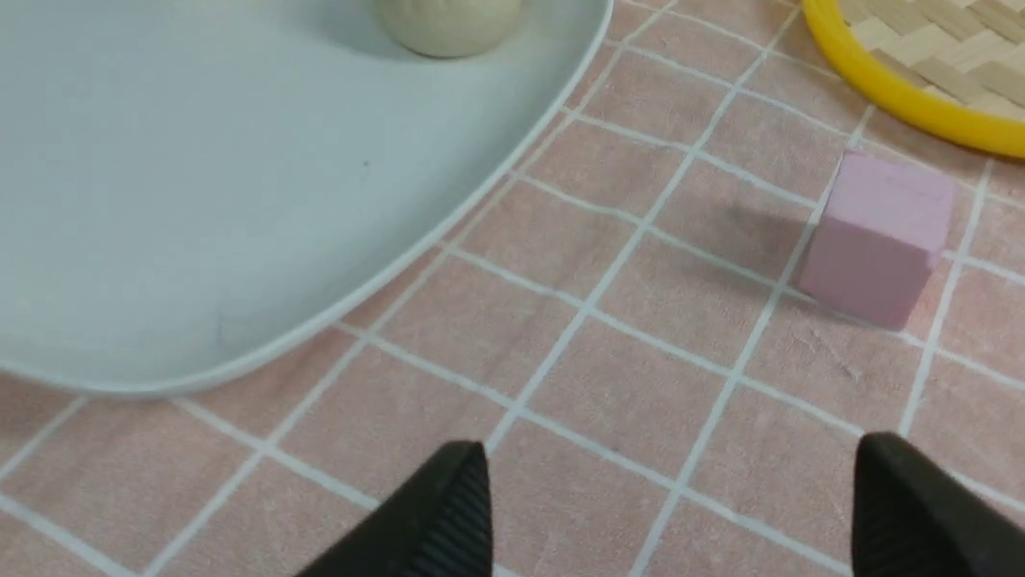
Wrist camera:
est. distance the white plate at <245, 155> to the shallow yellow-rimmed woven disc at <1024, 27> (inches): 12.0
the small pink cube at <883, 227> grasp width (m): 0.034
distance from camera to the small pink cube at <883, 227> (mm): 245
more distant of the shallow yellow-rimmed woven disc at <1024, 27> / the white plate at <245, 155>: shallow yellow-rimmed woven disc
